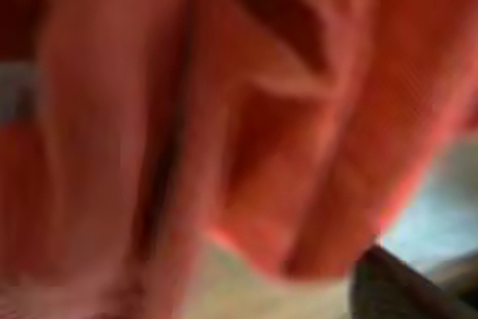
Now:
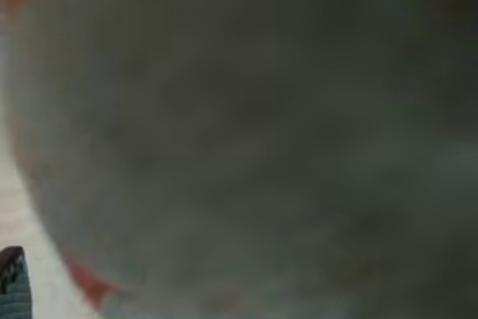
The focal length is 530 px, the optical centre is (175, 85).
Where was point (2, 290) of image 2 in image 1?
on the gripper
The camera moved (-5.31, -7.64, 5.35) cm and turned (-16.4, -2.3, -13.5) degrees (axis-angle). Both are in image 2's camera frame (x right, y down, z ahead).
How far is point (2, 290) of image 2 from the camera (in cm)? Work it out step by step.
Same point in image 1: it moves with the camera, so can't triangulate
Estimated depth ≈ 7.9 cm
